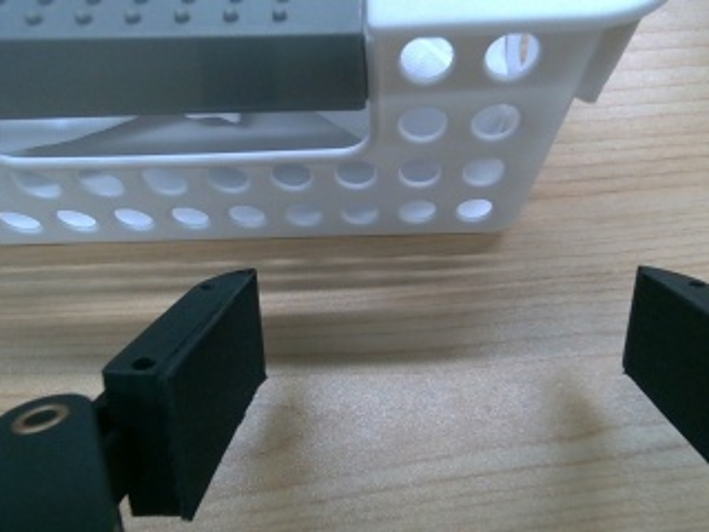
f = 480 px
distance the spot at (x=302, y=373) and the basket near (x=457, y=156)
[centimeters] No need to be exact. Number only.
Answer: 6
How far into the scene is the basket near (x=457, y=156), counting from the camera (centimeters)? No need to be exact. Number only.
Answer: 10
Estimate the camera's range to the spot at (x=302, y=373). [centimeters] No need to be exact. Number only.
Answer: 12
